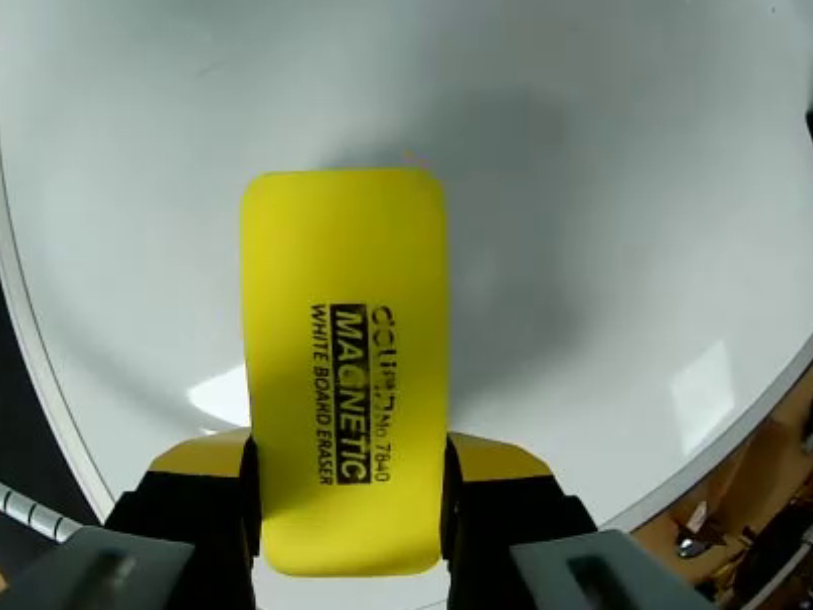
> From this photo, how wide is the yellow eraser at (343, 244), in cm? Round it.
Best guess: 4 centimetres.
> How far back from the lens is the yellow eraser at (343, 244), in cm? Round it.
9 centimetres, roughly.
